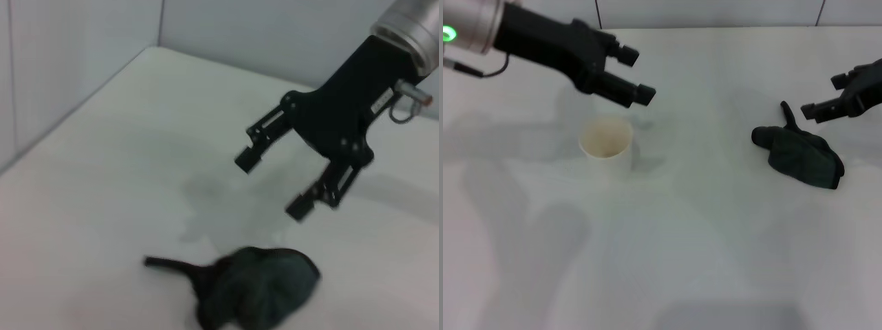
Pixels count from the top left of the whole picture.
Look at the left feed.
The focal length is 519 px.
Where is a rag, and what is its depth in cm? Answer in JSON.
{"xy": [256, 290], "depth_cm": 42.8}
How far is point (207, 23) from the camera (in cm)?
85.3
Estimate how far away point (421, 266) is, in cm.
53.8
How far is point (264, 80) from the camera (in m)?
0.830
